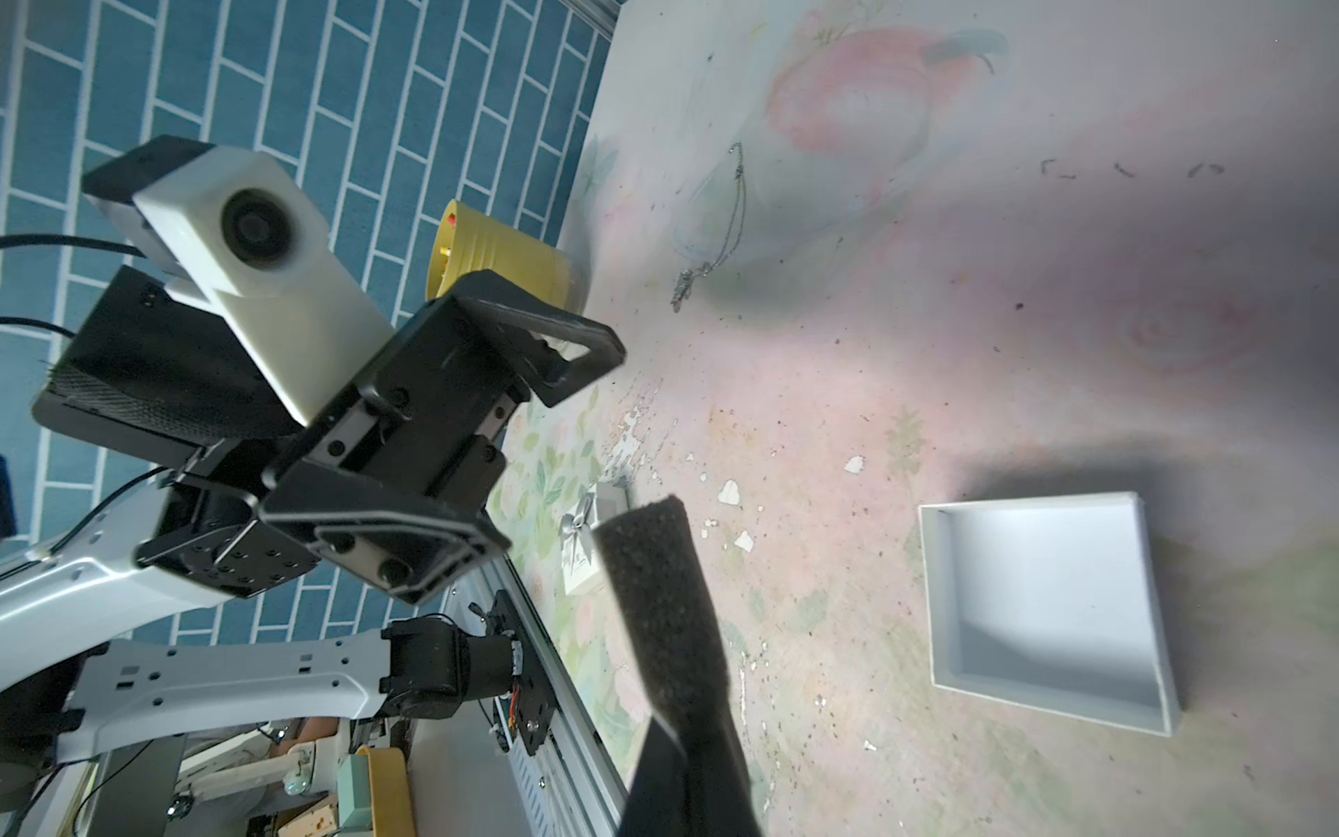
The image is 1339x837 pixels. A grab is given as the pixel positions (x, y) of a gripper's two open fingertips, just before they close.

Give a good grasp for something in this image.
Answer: [[918, 591], [1185, 615]]

